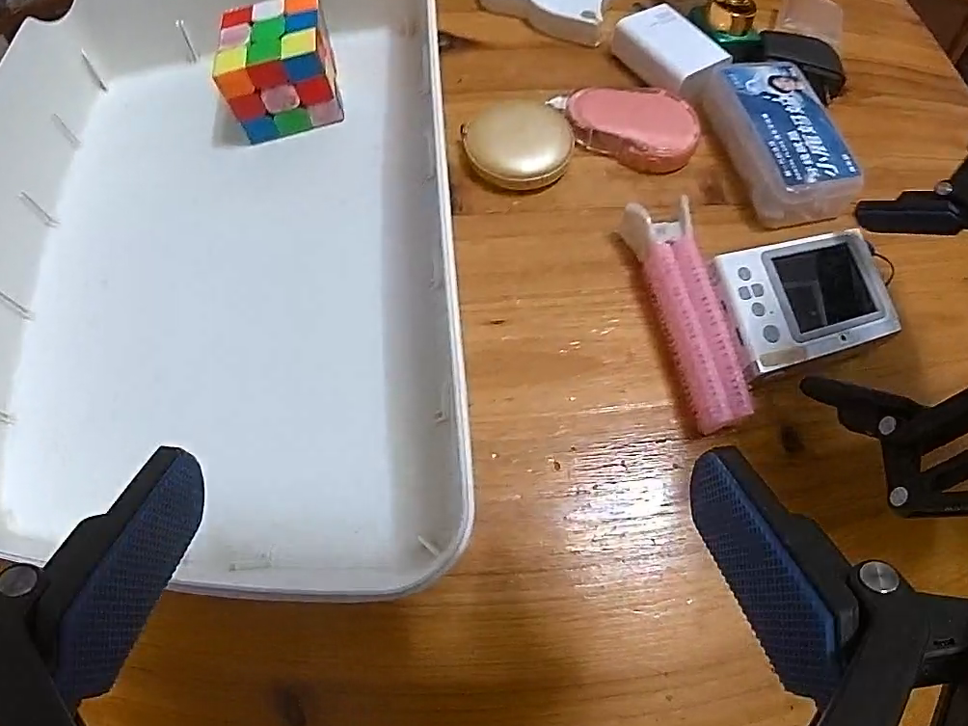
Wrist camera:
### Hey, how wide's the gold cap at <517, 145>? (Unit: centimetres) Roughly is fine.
approximately 5 centimetres

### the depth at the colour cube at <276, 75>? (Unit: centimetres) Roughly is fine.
approximately 27 centimetres

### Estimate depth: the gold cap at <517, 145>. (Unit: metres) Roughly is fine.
approximately 0.28 metres

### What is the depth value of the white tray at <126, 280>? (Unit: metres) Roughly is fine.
approximately 0.27 metres

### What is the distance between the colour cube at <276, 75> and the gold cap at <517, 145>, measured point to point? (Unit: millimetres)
approximately 121 millimetres

